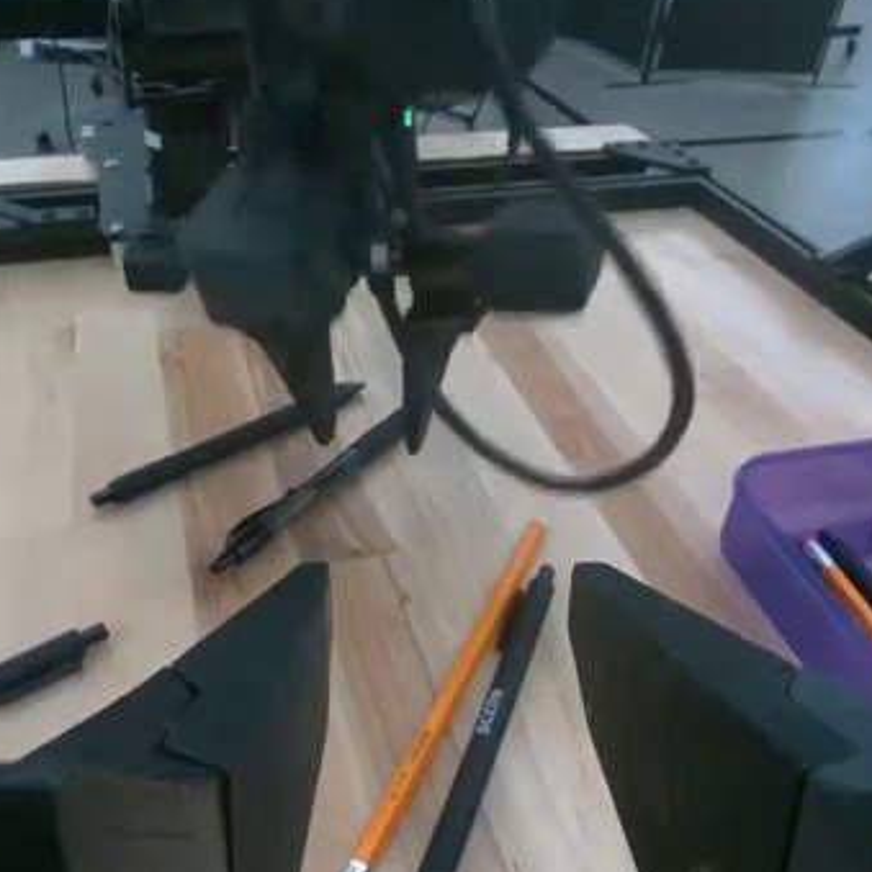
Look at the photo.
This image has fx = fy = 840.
Would the black pen located at 160,472 remain out ahead of the end effector after it moves 42cm forward? (yes/no)
Answer: no
To grab the black pen located at 160,472, do I steer left or right?
Answer: I'd say left.
